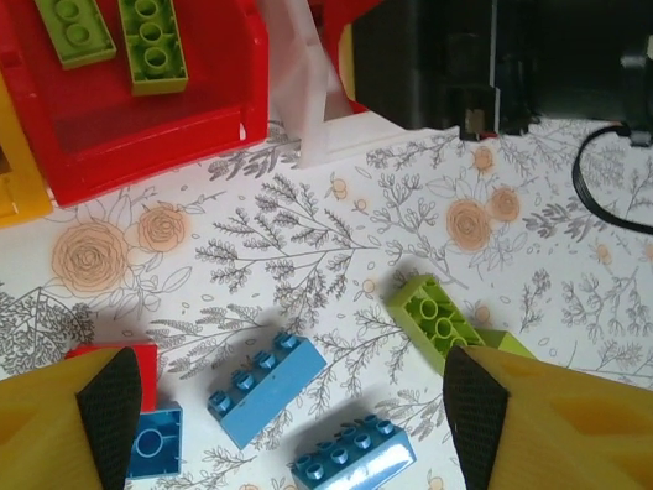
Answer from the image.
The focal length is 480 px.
Suppose a hand presses on the camera-view left side of the green lego seen at (435, 321) and shoves it sideways; will the green lego seen at (435, 321) go away from the gripper or toward the gripper? Answer: Away from the gripper
Suppose the picture is rotated 360 degrees. Which side of the gripper would the green lego seen at (435, 321) then be on, right or left? Answer: Right
